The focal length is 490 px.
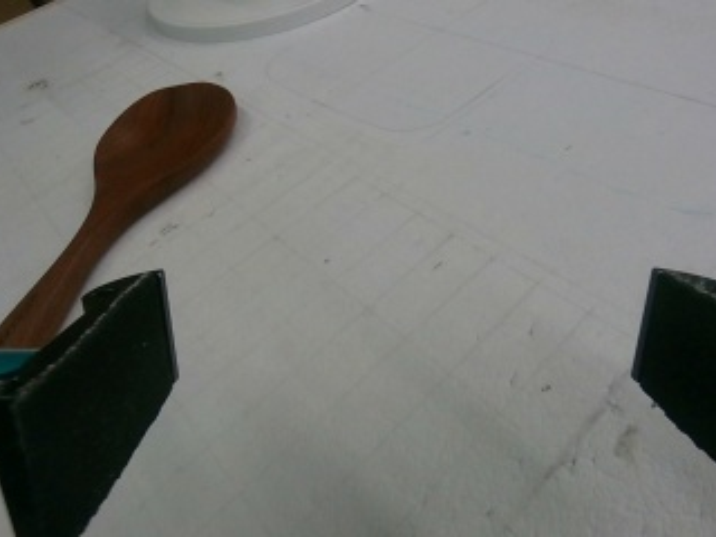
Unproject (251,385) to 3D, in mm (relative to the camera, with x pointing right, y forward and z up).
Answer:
(-37, 167, -40)

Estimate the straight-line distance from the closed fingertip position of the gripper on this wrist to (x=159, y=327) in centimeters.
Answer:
5.0

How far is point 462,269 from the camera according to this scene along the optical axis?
18.4 centimetres

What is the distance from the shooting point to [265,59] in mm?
325

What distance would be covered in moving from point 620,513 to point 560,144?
0.506 feet

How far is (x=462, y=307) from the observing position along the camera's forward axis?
6.82 inches

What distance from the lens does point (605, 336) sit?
6.19 inches

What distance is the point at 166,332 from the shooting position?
0.287 ft

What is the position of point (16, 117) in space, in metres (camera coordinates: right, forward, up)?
(-0.239, 0.333, 0.106)

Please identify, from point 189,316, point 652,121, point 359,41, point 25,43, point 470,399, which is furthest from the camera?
point 25,43

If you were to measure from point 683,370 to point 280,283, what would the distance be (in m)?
0.142

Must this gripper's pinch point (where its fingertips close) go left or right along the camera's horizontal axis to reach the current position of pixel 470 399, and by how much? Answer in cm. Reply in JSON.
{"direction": "right", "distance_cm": 2.8}

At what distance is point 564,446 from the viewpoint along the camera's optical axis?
0.452ft

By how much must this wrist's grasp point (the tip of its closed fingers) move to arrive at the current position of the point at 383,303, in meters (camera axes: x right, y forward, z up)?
(0.002, 0.068, -0.006)

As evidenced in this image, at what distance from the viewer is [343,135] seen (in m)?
0.253

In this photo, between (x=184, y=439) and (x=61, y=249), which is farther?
(x=61, y=249)

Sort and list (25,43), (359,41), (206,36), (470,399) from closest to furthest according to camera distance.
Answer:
1. (470,399)
2. (359,41)
3. (206,36)
4. (25,43)

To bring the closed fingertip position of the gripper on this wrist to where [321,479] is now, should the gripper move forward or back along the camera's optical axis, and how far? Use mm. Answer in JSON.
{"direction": "forward", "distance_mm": 30}

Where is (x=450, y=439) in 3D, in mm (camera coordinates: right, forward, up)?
(27, 144, -51)

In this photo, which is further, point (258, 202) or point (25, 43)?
point (25, 43)

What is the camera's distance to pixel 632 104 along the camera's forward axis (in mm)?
230

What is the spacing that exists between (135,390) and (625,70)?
0.272m

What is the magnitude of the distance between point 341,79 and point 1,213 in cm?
20.5

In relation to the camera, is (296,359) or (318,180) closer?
(296,359)

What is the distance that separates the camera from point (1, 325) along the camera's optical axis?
0.186 m

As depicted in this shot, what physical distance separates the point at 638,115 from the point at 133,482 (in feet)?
0.834

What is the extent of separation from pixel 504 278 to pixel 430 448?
0.068 metres
